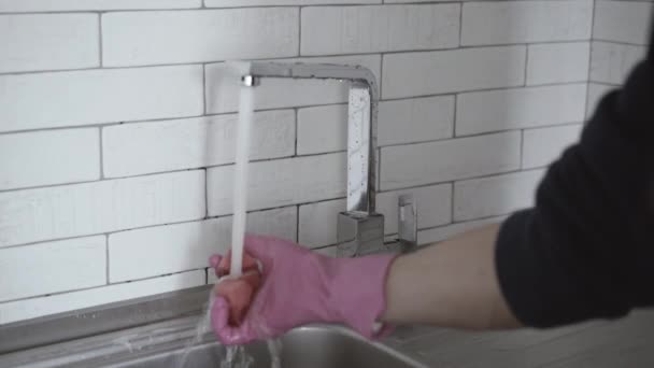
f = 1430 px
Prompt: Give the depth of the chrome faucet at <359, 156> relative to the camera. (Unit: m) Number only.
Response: 1.90

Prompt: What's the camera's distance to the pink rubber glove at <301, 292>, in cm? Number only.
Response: 157

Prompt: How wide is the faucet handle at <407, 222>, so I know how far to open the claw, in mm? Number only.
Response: 25

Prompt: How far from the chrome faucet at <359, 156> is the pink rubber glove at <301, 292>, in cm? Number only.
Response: 37

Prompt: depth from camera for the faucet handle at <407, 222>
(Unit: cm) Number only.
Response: 194

